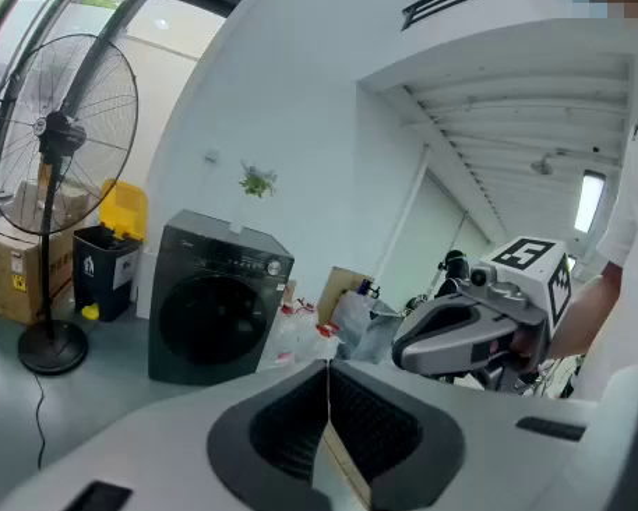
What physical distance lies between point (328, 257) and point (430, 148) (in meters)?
1.88

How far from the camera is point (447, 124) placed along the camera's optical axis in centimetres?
197.8

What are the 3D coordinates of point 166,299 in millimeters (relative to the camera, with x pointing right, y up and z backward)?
(-665, -188, -805)

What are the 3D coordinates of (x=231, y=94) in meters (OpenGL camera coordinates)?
(-0.641, 1.164, -1.262)

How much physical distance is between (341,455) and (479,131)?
9.989ft

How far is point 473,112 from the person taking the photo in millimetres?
1533

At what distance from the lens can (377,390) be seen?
74 millimetres

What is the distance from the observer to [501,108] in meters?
1.25

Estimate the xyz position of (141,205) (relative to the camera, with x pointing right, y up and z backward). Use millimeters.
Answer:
(-1167, 332, -1153)

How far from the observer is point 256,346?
1.07 metres

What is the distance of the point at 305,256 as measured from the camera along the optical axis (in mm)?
1889

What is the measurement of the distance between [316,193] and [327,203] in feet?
0.46

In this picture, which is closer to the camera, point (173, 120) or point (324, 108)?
point (173, 120)

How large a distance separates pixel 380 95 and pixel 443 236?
237.8 cm

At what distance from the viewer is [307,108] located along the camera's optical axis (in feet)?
5.00

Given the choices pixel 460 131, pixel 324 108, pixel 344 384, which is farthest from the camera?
pixel 460 131

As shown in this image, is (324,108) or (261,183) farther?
(324,108)

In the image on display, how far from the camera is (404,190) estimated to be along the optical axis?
7.399 feet

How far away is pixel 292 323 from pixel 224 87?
171.2cm

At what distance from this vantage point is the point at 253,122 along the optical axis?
139.3cm

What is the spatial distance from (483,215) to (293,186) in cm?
383.8

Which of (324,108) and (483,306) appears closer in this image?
(483,306)

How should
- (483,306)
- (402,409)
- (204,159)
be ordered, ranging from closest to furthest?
1. (402,409)
2. (483,306)
3. (204,159)
